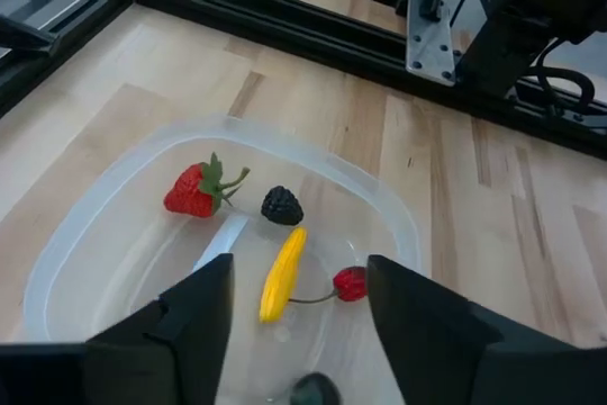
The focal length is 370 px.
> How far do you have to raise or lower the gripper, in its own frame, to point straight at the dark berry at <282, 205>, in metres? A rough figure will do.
0.02 metres down
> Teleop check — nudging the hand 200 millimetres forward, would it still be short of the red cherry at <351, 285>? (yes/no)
no
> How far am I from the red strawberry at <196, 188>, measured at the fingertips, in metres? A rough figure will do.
0.11 metres
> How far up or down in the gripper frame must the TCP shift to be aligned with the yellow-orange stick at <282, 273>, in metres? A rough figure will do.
0.05 metres down
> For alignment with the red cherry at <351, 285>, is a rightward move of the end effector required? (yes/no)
yes
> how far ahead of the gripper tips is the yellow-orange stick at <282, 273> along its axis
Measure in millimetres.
80 millimetres
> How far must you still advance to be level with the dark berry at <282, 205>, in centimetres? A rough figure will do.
11 centimetres
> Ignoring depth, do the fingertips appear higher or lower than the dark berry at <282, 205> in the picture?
lower
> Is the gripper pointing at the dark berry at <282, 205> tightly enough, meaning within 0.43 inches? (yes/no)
no
